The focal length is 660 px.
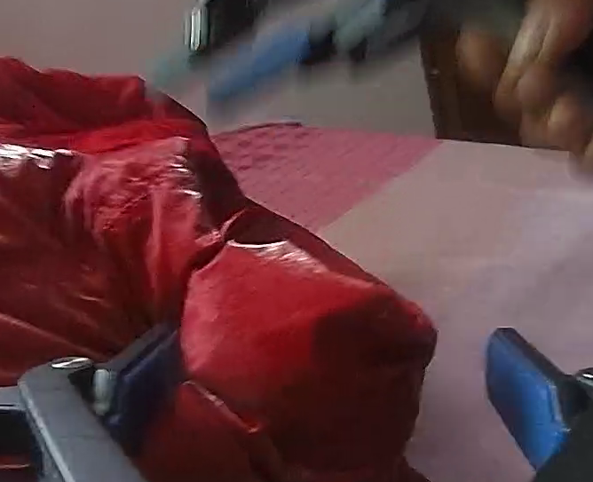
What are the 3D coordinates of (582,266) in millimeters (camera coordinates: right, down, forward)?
(150, 16, 322)

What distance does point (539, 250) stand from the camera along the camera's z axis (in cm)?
35.4

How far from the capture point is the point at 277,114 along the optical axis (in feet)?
2.428

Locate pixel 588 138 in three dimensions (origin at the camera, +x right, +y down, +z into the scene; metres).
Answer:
(0.087, -0.030, 0.180)

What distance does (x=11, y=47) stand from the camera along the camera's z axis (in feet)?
1.862

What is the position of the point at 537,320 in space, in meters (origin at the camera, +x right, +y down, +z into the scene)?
(0.115, 0.040, 0.299)

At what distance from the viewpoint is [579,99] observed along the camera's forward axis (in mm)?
177

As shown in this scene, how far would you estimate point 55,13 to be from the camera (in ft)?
1.920

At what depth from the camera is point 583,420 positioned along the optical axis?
3.26 inches

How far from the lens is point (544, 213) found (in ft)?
1.257

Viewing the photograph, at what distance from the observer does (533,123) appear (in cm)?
19.0

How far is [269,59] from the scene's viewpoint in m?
0.238
